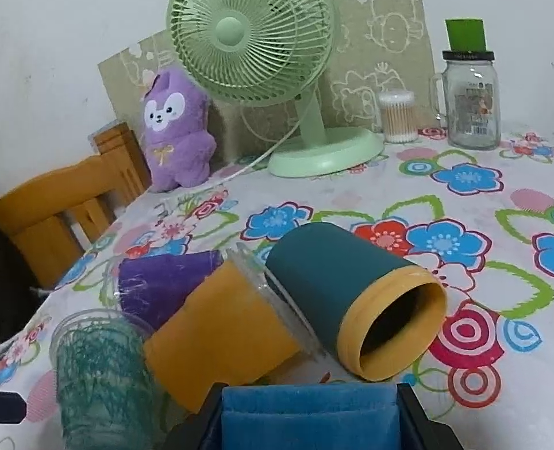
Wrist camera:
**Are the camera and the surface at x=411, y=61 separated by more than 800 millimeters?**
no

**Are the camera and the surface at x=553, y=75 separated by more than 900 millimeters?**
no

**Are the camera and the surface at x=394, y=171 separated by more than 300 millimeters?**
yes

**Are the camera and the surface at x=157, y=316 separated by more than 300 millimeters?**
no

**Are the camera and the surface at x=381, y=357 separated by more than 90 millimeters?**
yes

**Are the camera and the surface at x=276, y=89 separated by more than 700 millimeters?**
no

